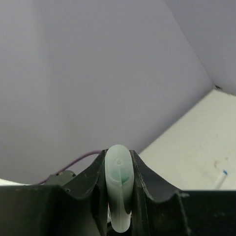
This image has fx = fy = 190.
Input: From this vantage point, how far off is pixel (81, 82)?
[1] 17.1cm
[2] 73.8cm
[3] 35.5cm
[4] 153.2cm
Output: 2
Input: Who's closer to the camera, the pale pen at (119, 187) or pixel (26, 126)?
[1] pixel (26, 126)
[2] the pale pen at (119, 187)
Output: 2
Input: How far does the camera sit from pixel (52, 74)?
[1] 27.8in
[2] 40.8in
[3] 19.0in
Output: 1
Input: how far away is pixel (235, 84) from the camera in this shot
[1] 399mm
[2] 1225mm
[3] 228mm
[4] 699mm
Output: 4
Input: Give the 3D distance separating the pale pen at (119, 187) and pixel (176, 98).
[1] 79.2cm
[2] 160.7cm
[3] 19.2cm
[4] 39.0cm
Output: 1
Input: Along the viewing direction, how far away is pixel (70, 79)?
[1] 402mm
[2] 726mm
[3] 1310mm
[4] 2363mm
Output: 2
